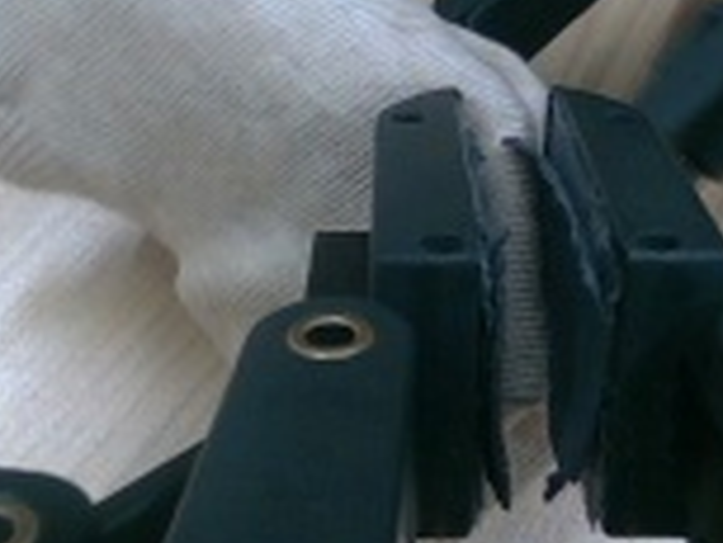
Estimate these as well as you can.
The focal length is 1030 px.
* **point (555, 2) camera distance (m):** 0.155
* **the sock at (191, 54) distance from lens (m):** 0.104
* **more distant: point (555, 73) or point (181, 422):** point (555, 73)
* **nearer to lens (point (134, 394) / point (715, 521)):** point (715, 521)
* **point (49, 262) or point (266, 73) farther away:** point (49, 262)
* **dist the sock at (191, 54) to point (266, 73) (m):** 0.009
